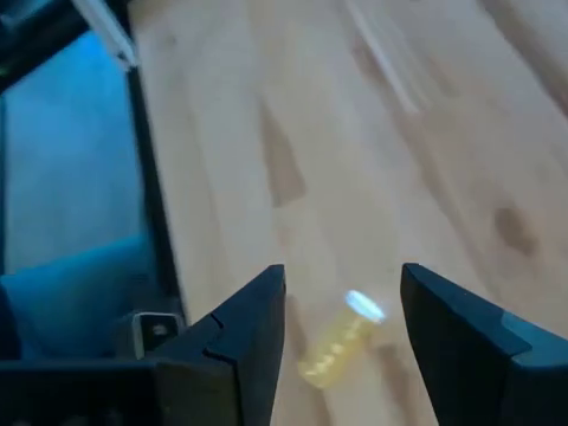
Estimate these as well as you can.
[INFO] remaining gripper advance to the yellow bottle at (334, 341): 11.9 cm
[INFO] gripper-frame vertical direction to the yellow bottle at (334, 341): down
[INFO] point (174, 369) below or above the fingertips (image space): below
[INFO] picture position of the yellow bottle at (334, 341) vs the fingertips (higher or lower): lower
